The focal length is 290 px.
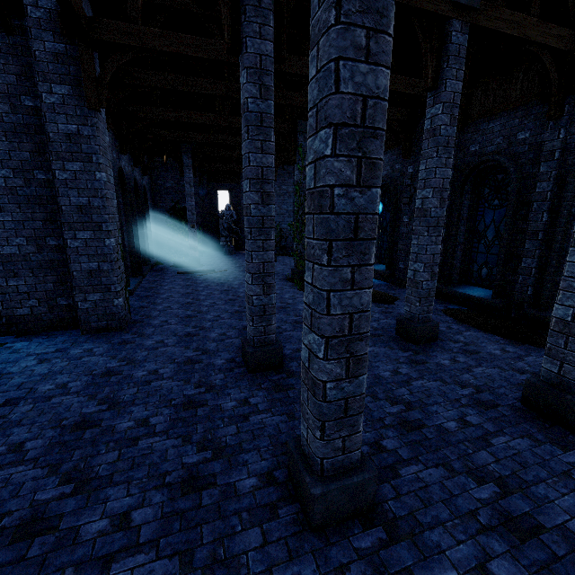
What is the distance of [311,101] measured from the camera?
2285 millimetres

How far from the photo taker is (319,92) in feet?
7.04

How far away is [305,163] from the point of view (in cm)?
1300

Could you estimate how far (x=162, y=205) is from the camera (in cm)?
2111

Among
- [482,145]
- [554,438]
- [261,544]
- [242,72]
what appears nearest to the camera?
[261,544]

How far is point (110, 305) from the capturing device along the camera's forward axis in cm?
746

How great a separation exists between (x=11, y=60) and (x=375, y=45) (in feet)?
27.8

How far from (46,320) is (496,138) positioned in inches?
530

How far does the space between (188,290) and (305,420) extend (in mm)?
10101

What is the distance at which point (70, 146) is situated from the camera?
21.2 ft

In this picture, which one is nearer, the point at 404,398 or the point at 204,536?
the point at 204,536

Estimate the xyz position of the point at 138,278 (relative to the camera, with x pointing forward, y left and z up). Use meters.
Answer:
(11.27, 5.83, 0.33)

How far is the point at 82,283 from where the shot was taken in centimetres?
714

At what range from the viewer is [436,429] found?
411 centimetres

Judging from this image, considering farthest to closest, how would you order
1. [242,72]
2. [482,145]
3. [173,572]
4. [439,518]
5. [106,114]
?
[482,145], [106,114], [242,72], [439,518], [173,572]

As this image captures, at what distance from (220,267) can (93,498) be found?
15.2 m

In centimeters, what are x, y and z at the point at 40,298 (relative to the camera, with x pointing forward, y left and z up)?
(735, 631, -29)

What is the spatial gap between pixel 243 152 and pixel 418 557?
221 inches

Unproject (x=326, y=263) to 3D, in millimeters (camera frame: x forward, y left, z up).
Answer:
(2311, -314, 191)

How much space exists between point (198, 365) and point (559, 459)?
18.9 ft

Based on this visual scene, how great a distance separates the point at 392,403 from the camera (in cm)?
468

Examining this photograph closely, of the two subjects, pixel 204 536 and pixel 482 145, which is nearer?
pixel 204 536
